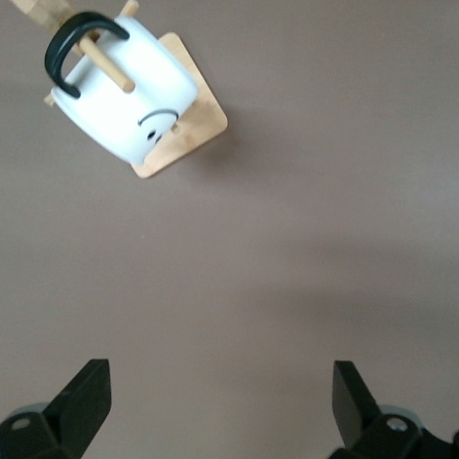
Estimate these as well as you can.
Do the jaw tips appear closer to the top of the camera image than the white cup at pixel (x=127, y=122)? no
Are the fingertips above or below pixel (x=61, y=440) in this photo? above
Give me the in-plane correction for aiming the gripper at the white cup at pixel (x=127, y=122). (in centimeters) 8.4 centimetres left, 14.1 centimetres up
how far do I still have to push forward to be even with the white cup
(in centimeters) 14.6 centimetres
